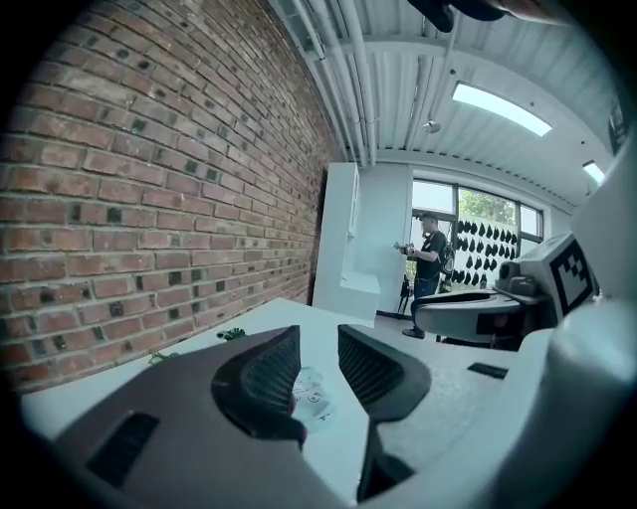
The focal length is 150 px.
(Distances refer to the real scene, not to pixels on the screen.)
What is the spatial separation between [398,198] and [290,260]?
7.193ft

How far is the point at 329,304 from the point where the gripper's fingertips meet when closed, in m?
1.300

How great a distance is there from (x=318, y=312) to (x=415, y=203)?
2.640 meters

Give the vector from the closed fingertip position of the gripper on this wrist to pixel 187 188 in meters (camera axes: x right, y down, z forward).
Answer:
(-0.412, -0.255, 0.245)

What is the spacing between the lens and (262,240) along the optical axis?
0.739 meters

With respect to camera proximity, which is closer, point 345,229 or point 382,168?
point 345,229

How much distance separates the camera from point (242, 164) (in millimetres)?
532

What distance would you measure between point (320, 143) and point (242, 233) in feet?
3.843

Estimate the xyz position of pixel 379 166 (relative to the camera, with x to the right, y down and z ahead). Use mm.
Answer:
(1069, -1525, 2309)

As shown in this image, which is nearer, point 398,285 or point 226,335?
point 226,335

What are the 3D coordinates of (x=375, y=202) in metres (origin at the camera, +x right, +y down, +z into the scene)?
(0.959, -0.860, 2.360)

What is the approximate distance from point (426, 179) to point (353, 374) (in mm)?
3257

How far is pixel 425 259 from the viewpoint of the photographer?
63.68 inches

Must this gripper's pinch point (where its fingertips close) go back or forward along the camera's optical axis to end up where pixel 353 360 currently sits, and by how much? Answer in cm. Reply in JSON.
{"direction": "back", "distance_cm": 2.9}

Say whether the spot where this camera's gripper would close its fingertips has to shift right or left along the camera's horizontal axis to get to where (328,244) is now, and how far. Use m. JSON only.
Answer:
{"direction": "right", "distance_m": 0.084}

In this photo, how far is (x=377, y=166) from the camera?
2.319 m

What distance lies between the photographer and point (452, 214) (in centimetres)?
215.2

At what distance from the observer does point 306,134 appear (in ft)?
3.088

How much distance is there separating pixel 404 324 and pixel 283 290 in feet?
7.179

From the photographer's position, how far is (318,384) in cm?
32.6

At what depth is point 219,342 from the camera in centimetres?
42.9

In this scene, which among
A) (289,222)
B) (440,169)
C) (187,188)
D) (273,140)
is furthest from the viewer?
(440,169)

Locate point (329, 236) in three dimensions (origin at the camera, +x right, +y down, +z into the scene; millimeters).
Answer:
(101, -154, 1326)

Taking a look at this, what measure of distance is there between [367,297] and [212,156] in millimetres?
1360

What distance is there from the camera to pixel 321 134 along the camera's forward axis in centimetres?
120.4

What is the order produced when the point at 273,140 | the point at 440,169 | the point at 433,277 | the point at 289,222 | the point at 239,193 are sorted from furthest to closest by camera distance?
1. the point at 440,169
2. the point at 433,277
3. the point at 289,222
4. the point at 273,140
5. the point at 239,193

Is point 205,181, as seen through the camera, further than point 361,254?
No
